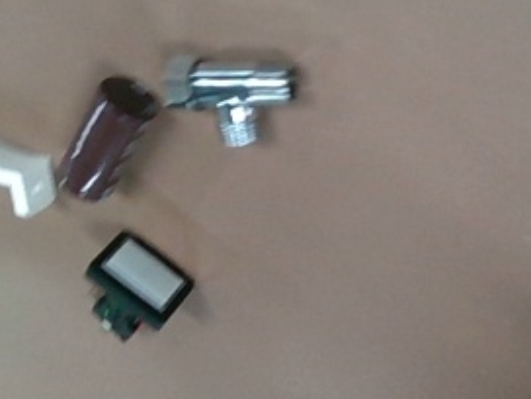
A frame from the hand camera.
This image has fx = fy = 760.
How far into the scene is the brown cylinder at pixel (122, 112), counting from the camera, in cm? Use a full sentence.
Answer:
From the lens, the brown cylinder at pixel (122, 112) is about 34.9 cm away.
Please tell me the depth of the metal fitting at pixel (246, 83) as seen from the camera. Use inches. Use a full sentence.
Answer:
The range from the camera to the metal fitting at pixel (246, 83) is 12.9 in.
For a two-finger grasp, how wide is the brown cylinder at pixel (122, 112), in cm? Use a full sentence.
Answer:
The breadth of the brown cylinder at pixel (122, 112) is about 2.6 cm.
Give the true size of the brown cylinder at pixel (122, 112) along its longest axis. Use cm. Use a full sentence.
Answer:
The longest measurement of the brown cylinder at pixel (122, 112) is around 6.4 cm.
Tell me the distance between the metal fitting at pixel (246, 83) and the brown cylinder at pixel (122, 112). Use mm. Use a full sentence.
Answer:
The distance separating the metal fitting at pixel (246, 83) and the brown cylinder at pixel (122, 112) is roughly 64 mm.
